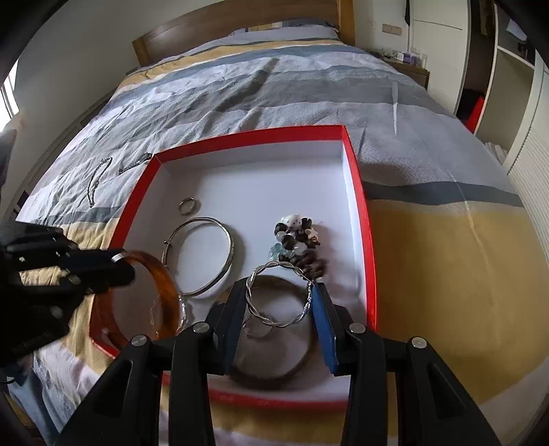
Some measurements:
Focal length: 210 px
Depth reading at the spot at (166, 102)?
45.0cm
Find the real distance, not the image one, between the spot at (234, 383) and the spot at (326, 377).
5.9cm
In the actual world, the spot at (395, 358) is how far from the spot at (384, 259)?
8.6cm
